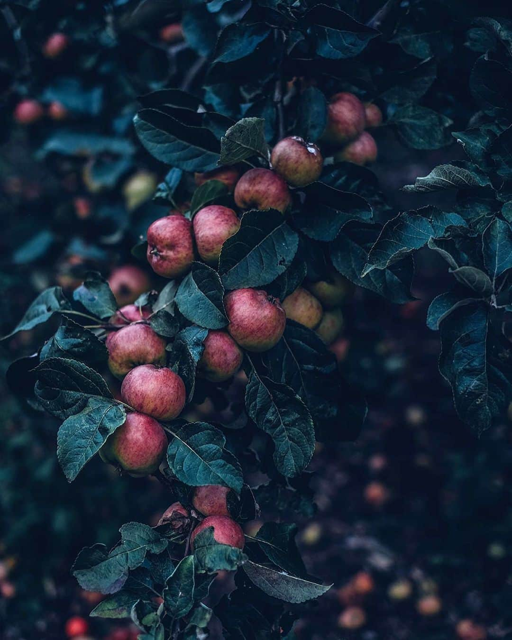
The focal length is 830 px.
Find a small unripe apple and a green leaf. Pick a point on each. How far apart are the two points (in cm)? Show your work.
Small unripe apple: pixel (135, 445), depth: about 70.8 cm
Green leaf: pixel (282, 422), depth: about 74.8 cm
Gap across the image: about 12.7 cm
Depth gap = 74.8 - 70.8 = 4.0 cm
Straight-line distance = sqrt(gap across the image^2 + depth gap^2) = sqrt(12.7^2 + 4.0^2) = 13.3 cm
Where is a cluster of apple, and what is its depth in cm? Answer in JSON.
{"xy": [351, 129], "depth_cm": 83.7}
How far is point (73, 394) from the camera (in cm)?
72.6
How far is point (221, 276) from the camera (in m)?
0.747
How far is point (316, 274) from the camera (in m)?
0.814
